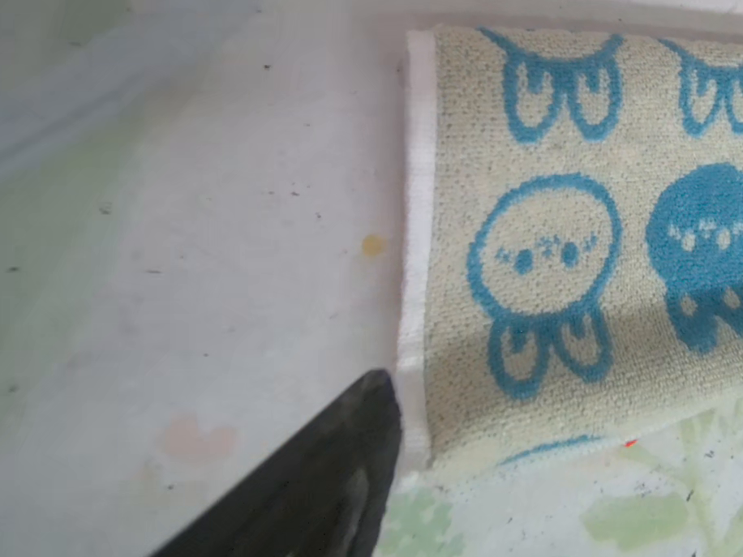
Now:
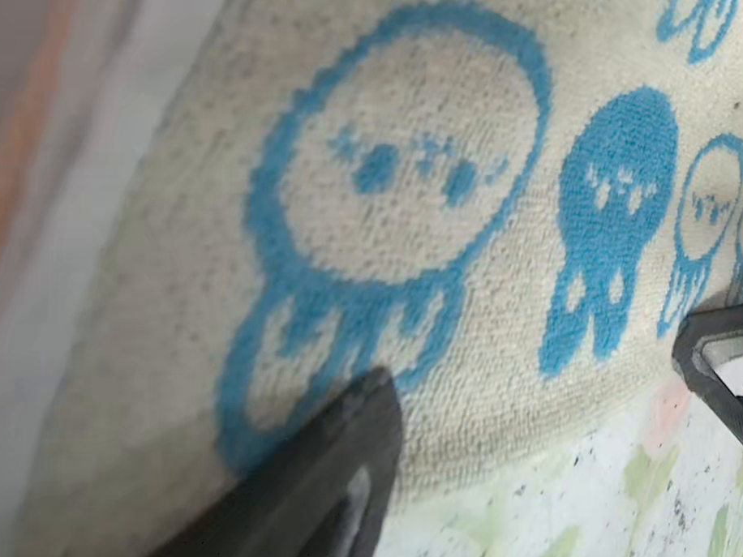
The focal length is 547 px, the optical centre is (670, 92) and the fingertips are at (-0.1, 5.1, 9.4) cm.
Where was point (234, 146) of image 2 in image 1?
[455, 269]
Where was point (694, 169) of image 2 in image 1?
out of view
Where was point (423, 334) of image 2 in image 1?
[590, 335]
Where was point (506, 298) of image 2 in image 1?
[630, 313]
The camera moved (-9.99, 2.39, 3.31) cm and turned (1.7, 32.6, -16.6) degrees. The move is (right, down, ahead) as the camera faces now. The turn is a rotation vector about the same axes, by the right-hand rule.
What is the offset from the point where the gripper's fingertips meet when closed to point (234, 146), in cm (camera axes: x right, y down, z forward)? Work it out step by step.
Same point in image 1: (455, 269)
Lens distortion: small
With the camera's turn undone = (455, 269) rotated by (-1.7, -32.6, 16.6) degrees = (-181, 227)
Disparity in x = -181 − 234 = -415 px
Pixels from centre = -181 − 670 = -851 px
Depth = (focal length × move right − pixels from centre × move ahead) / disparity = (547 × (-9.99) − (-851) × 3.31) / (-415) = (-5464.53 − (-2816.81)) / (-415) = -2647.72 / (-415) = 6.4 cm
Right of the camera = (x − centre x) × depth / focal length = (234 − 670) × 6.4 / 547 = -5.1 cm
Down from the camera = (y − centre y) × depth / focal length = (146 − 92) × 6.4 / 547 = 0.6 cm
Offset = (right, down, depth) − fingertips = (-5.1, 0.6, 6.4) − (-0.1, 5.1, 9.4) = (-5.0, -4.5, -3.0) cm
Between the fingers? no
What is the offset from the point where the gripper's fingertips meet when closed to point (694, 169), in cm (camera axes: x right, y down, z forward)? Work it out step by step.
Same point in image 1: out of view, so can't triangulate
Estimated depth ≈ 18.4 cm
Right of the camera ≈ 0.8 cm
Down from the camera ≈ 2.4 cm
Offset = (right, down, depth) − fingertips = (0.8, 2.4, 18.4) − (-0.1, 5.1, 9.4) = (0.9, -2.7, 9.0) cm
Between the fingers? no
